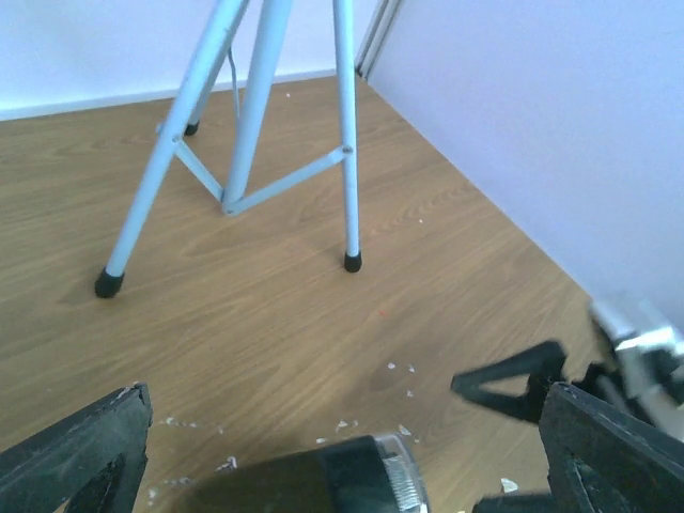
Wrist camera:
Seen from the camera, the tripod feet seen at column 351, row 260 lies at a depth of 449 millimetres.
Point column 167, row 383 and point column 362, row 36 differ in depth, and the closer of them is point column 167, row 383.
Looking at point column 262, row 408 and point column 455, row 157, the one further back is point column 455, row 157.
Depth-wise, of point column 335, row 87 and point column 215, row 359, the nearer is point column 215, row 359.
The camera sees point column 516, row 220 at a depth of 695 millimetres.
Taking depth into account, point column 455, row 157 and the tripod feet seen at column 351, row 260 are 386 millimetres apart.
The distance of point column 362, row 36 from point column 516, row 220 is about 418 millimetres.
